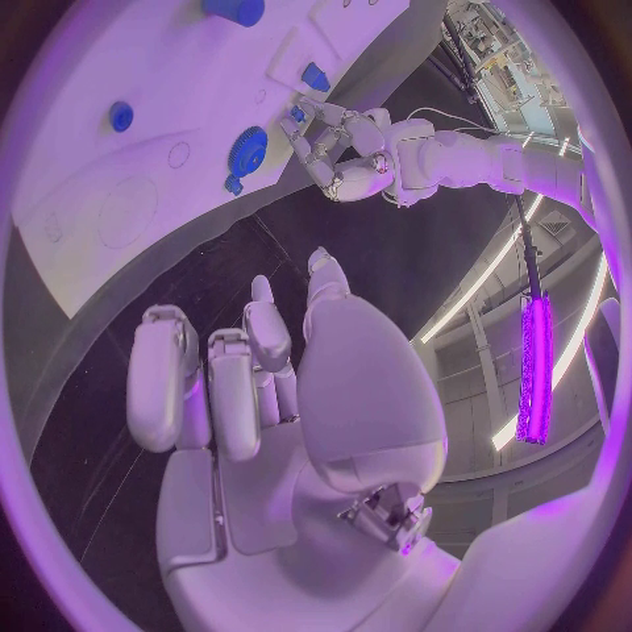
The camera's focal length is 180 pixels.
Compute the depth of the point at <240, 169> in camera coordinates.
7.4 inches
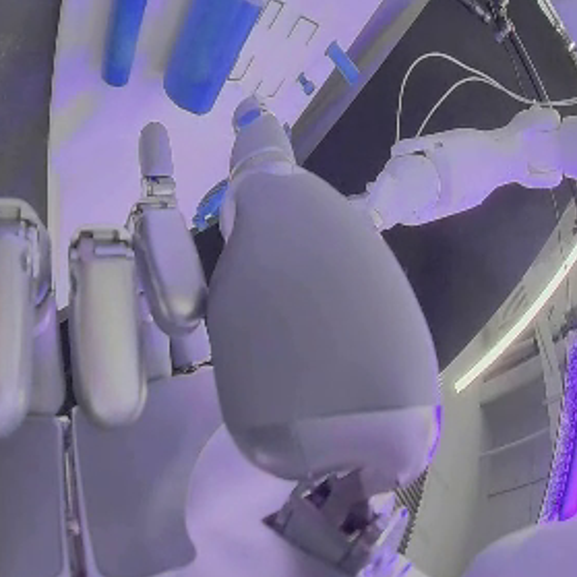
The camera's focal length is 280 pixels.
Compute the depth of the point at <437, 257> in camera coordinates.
41.1 inches
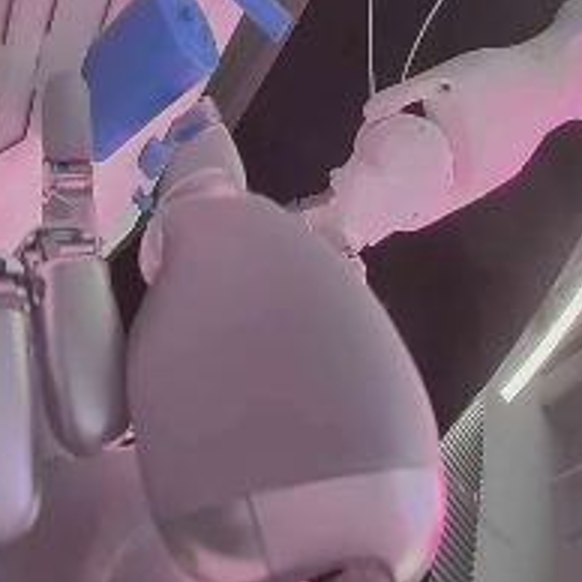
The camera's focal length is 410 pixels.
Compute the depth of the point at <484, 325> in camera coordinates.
43.7 inches
